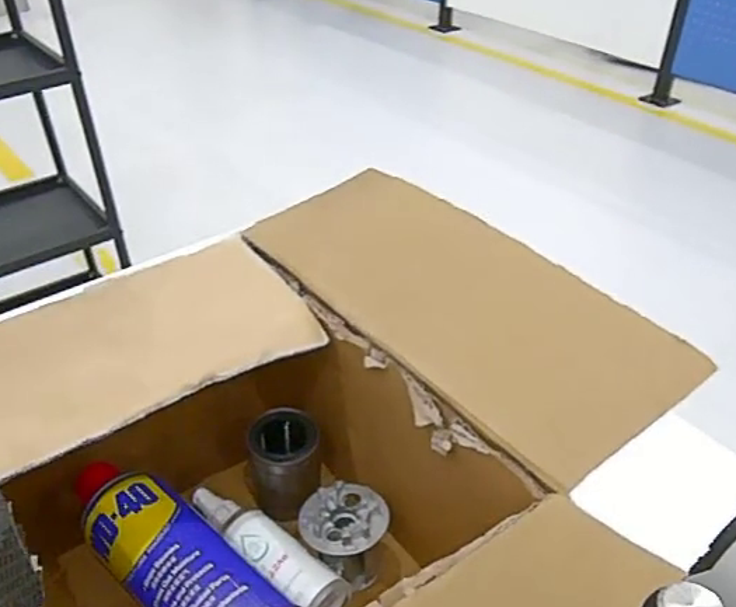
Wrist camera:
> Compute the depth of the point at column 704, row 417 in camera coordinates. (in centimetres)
The depth is 148.2 centimetres.
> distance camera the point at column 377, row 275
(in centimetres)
44.8 centimetres.
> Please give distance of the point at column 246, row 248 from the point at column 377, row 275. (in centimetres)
~10.2 centimetres
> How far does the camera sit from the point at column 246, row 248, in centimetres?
Approximately 48.9 centimetres.
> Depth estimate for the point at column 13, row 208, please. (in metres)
Its depth is about 1.537 metres.
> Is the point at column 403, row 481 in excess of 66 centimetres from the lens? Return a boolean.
False
